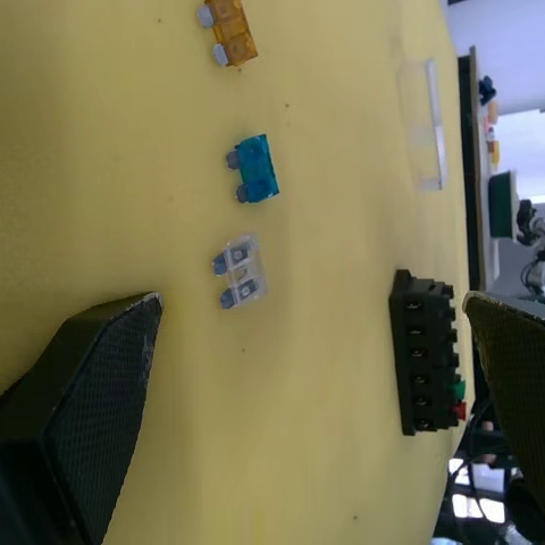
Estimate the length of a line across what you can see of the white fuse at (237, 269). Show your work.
True size: about 1.7 cm
Edges: (232, 242), (245, 302)
Size in the image = sqrt((245 - 232)^2 + (302 - 242)^2) = 61 px
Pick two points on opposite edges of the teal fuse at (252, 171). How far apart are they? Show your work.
True size: about 1.8 cm
Edges: (245, 140), (259, 201)
Size in the image = sqrt((259 - 245)^2 + (201 - 140)^2) = 63 px
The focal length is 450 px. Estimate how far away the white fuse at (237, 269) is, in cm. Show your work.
Depth = focal length * true size / size in the image = 450 * 1.7 / 61 = 12.5 cm
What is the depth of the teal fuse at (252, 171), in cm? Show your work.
Depth = focal length * true size / size in the image = 450 * 1.8 / 63 = 12.9 cm
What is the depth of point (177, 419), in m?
0.097
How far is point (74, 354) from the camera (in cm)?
6.5
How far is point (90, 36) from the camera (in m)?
0.084
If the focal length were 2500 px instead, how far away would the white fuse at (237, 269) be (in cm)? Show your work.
Depth = focal length * true size / size in the image = 2500 * 1.7 / 61 = 69.7 cm
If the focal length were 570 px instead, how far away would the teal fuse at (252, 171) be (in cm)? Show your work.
Depth = focal length * true size / size in the image = 570 * 1.8 / 63 = 16.3 cm
